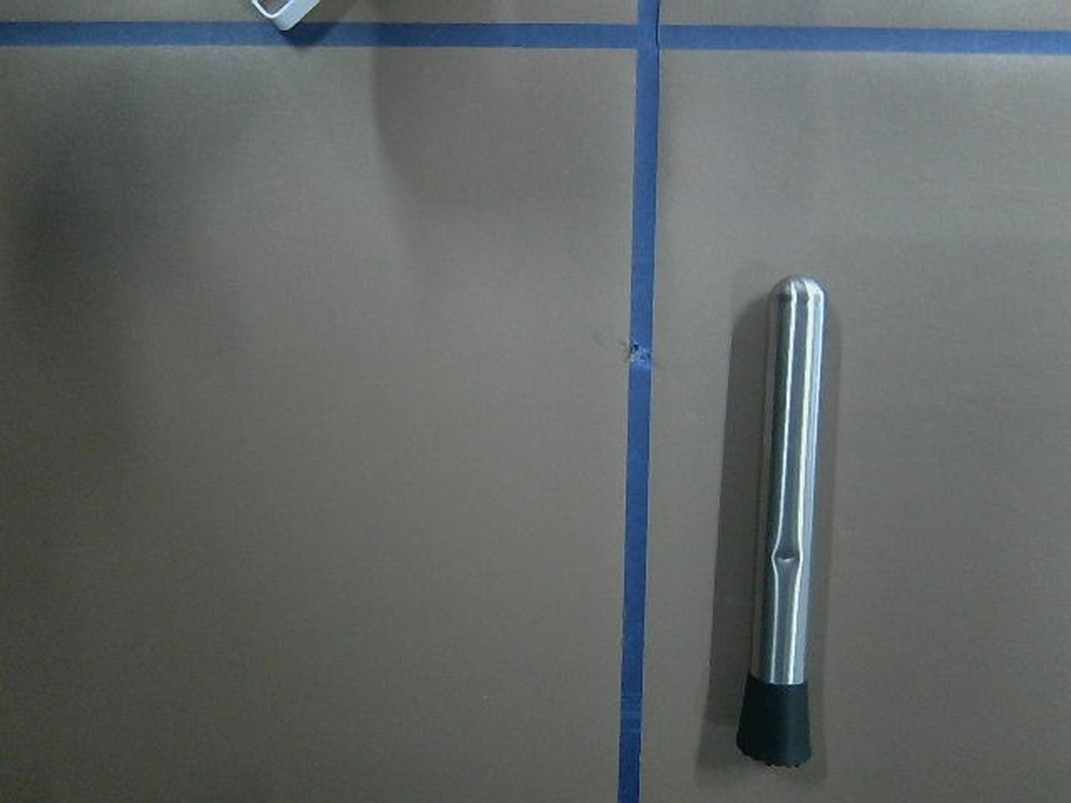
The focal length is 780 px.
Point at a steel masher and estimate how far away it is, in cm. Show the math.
Pixel: (789, 526)
Endpoints: (773, 764), (789, 280)
Apparent span = sqrt((789 - 773)^2 + (764 - 280)^2) = 484 px
Real span: about 21.0 cm
Depth = focal length * real span / apparent span = 780 * 21.0 / 484 = 33.8 cm
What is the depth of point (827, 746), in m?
0.359
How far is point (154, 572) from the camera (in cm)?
35.2
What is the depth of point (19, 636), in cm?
35.5
